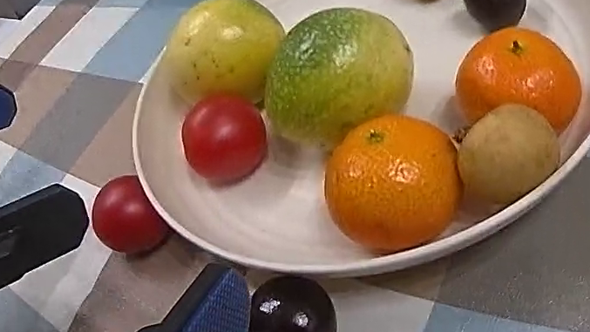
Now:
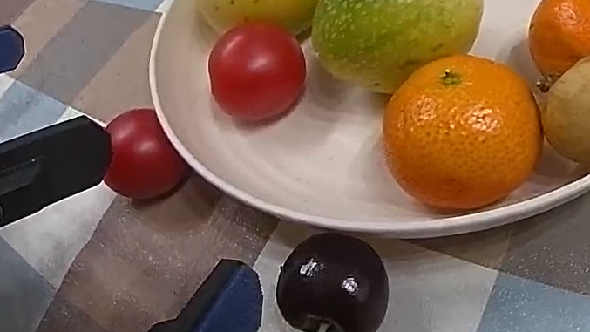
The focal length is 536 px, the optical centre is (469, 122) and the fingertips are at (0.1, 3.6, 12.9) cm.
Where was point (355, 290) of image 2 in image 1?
[306, 324]
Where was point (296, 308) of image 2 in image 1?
out of view
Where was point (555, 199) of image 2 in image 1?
[473, 236]
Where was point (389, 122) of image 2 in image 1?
[328, 178]
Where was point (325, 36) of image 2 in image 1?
[274, 106]
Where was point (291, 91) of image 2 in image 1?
[254, 153]
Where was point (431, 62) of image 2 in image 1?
[363, 123]
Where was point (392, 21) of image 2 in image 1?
[326, 90]
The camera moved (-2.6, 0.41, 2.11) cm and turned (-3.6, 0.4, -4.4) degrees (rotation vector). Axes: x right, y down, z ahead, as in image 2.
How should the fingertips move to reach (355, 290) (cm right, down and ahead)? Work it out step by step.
Same point in image 1: (306, 324)
Lens distortion: too large to triangulate
Estimated depth ≈ 13.2 cm
Right of the camera ≈ -3.0 cm
Down from the camera ≈ 4.4 cm
From the fingertips = (right, down, depth) - fingertips = (-3.0, 4.4, 13.2) - (0.1, 3.6, 12.9) = (-3.1, 0.8, 0.3) cm
If I closed now, would that point be between the fingertips? maybe
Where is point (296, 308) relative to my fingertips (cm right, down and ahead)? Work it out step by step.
Same point in image 1: out of view, so can't triangulate
Estimated depth ≈ 13.1 cm
Right of the camera ≈ -4.6 cm
Down from the camera ≈ 5.0 cm
From the fingertips = (right, down, depth) - fingertips = (-4.6, 5.0, 13.1) - (0.1, 3.6, 12.9) = (-4.7, 1.4, 0.2) cm
If I closed now, would that point be between the fingertips? maybe
